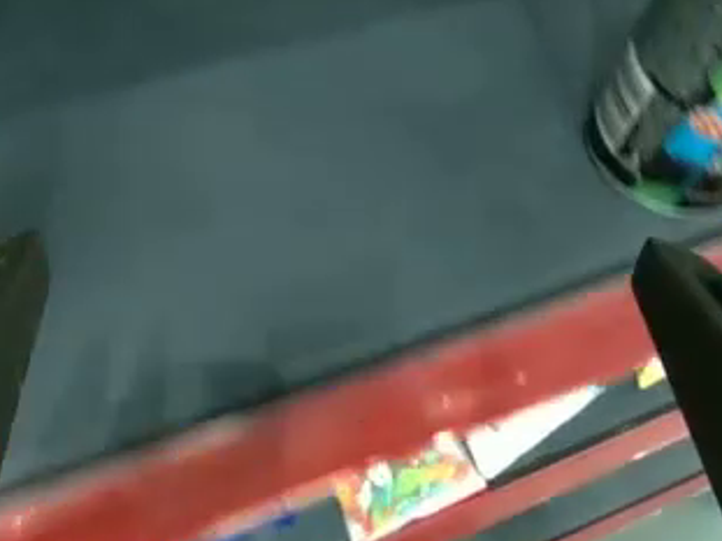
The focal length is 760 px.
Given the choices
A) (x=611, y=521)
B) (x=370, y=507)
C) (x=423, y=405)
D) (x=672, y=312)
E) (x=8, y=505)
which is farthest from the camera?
(x=611, y=521)

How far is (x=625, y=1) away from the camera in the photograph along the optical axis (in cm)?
35.5

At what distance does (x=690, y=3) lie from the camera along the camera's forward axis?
244 millimetres

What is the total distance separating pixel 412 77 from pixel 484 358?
12.5 cm

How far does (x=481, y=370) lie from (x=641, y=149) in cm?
9.9

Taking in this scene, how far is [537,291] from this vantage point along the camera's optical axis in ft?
0.86

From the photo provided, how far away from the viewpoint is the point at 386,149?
0.29 metres

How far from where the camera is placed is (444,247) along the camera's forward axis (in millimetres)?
270

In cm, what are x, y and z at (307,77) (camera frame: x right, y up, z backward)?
(-2.2, 7.8, -30.8)

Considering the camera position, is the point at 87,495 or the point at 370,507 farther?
the point at 370,507

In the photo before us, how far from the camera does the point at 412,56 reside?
1.055 feet

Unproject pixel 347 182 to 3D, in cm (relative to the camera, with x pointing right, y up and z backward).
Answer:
(-0.6, 3.2, -28.1)

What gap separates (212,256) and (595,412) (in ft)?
1.75

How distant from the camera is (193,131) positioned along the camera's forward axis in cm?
28.7

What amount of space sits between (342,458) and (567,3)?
0.23 m

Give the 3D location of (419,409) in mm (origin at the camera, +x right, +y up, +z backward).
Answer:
(19, -46, -254)

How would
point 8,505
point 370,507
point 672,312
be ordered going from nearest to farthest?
point 672,312, point 8,505, point 370,507

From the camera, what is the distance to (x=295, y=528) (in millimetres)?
607

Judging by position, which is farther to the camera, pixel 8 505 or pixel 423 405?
pixel 423 405

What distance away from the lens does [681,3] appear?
0.810ft

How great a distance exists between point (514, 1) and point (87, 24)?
186 mm

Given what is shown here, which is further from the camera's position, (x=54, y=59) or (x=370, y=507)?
(x=370, y=507)
